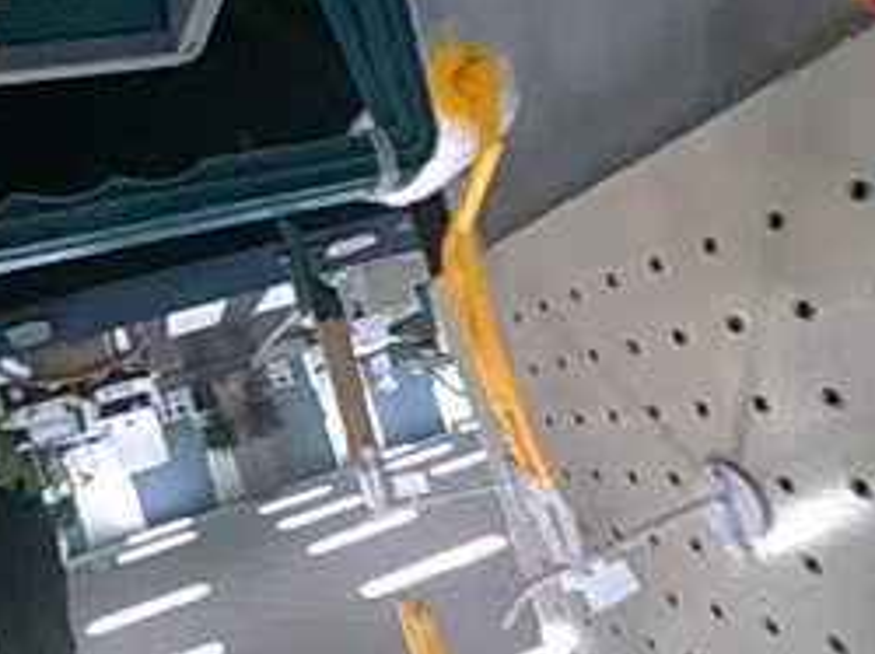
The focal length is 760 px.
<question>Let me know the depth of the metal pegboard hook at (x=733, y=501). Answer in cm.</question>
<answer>28.0 cm</answer>
